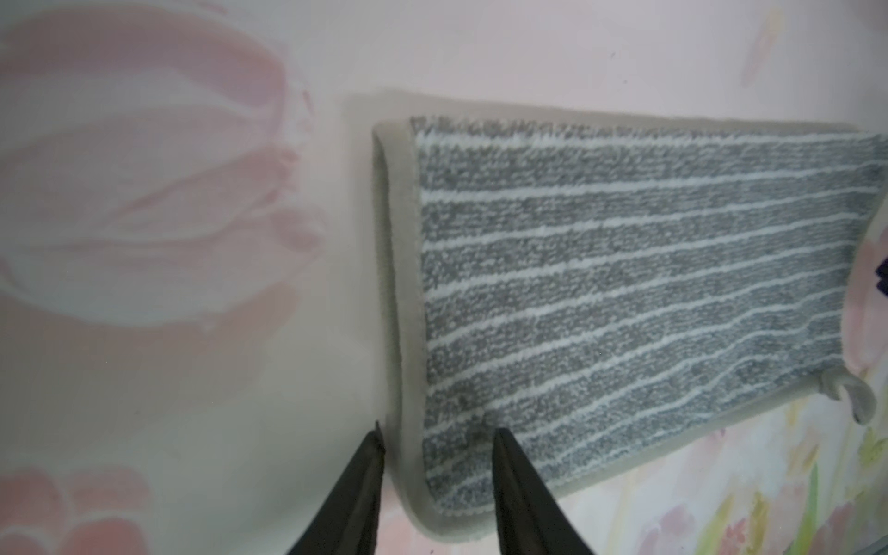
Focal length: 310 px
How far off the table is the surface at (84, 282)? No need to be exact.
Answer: around 0 millimeters
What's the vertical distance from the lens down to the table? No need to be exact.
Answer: around 88 millimeters
